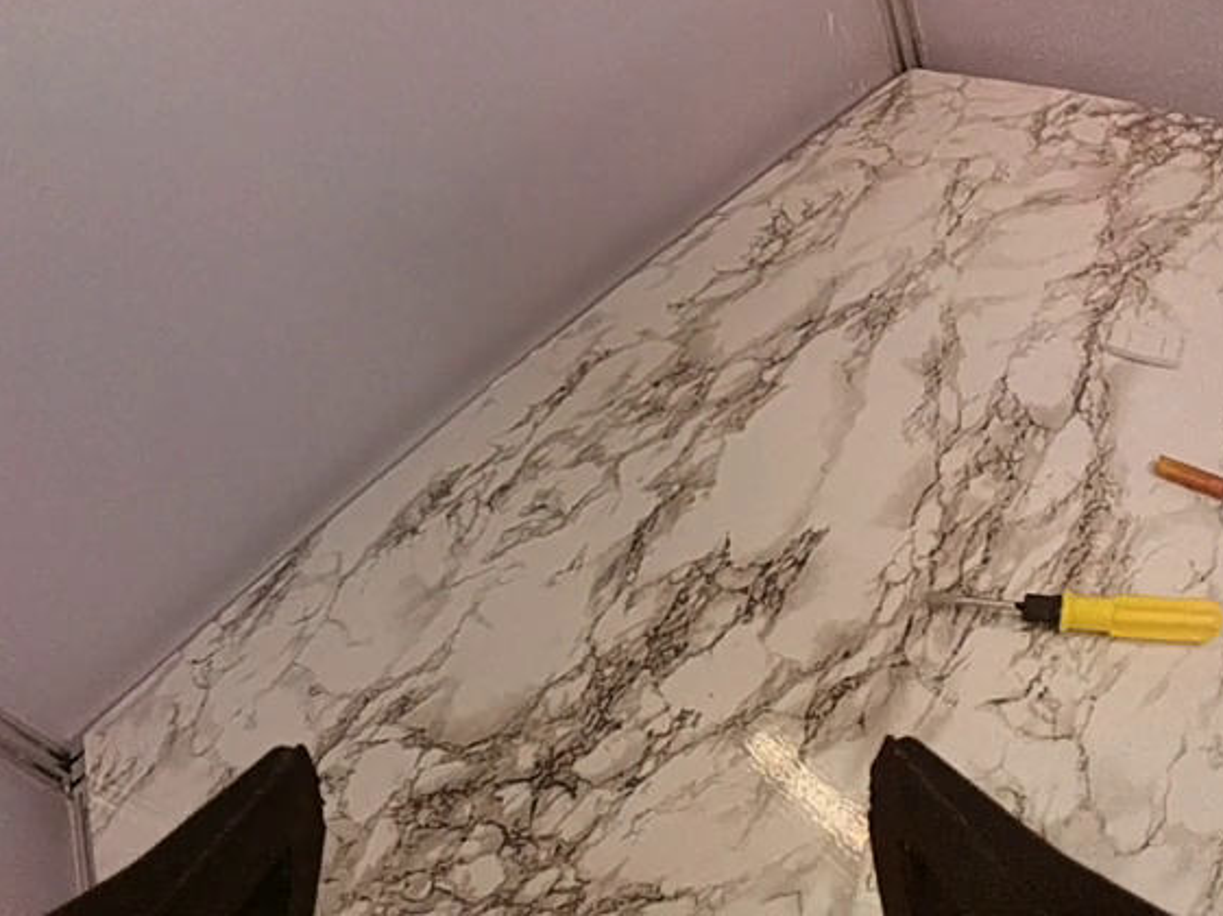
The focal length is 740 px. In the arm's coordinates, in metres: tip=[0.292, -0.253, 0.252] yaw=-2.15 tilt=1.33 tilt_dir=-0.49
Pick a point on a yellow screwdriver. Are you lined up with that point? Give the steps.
Yellow screwdriver: pixel (1167, 620)
Where the gripper would land if it went straight down: below the image
Error right in the image ~ 0.189 m
Error up in the image ~ 0.096 m
Image right, in the arm's axes = (cos(yaw), sin(yaw)) = (cos(-2.15), sin(-2.15)) = (-0.547, -0.837)
Image up, in the arm's axes = (-sin(yaw), cos(yaw)) = (0.837, -0.547)
Move = error right * image right + error up * image up = 0.189 * (-0.547, -0.837) + 0.096 * (0.837, -0.547) = (-0.023, -0.211) m
New position = tip + move = (0.292, -0.253) + (-0.023, -0.211) = (0.269, -0.464) m
Length of the move = sqrt((-0.023)**2 + (-0.211)**2) = 0.212 m
Lined up (within 0.02 m)? 0.212 >= 0.02, so no
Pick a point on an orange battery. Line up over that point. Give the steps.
Orange battery: pixel (1171, 469)
Where the gripper would land if it went straight down: below the image
Error right in the image ~ 0.237 m
Error up in the image ~ 0.174 m
Image right, in the arm's axes = (cos(yaw), sin(yaw)) = (cos(-2.15), sin(-2.15)) = (-0.547, -0.837)
Image up, in the arm's axes = (-sin(yaw), cos(yaw)) = (0.837, -0.547)
Move = error right * image right + error up * image up = 0.237 * (-0.547, -0.837) + 0.174 * (0.837, -0.547) = (0.016, -0.294) m
New position = tip + move = (0.292, -0.253) + (0.016, -0.294) = (0.308, -0.547) m
Length of the move = sqrt(0.016**2 + (-0.294)**2) = 0.294 m
Lined up to begin with (within 0.02 m)? 0.294 >= 0.02, so no
